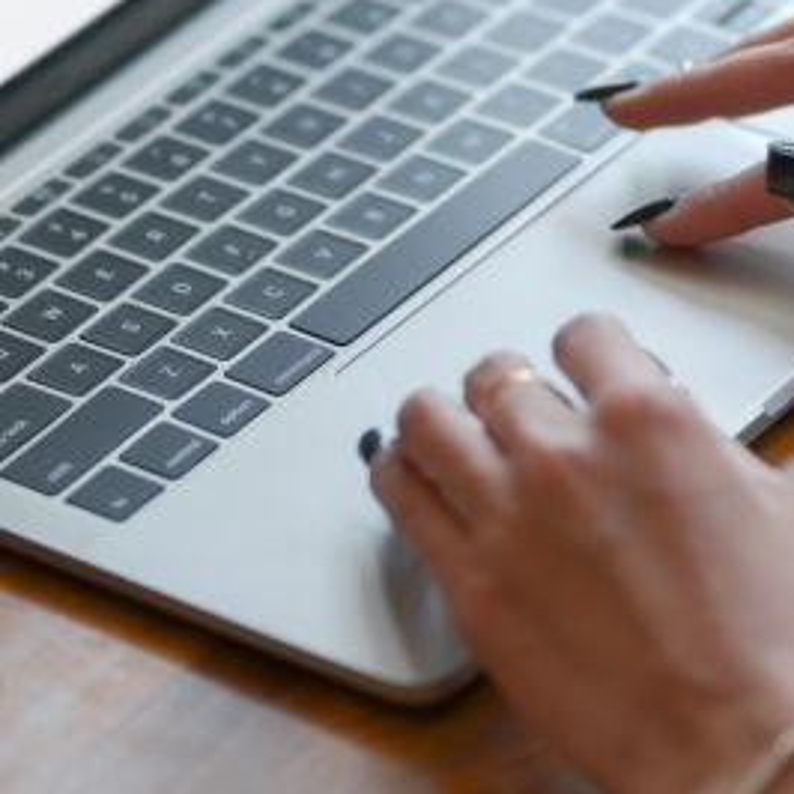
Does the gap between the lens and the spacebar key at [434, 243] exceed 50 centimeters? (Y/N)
Y
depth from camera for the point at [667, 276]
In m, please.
1.288 meters
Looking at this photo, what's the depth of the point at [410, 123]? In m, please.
1.373 meters
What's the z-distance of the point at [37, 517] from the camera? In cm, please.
122.1 centimeters
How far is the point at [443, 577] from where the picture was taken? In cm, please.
116.1 centimeters
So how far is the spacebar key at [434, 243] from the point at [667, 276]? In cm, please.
7.2 centimeters
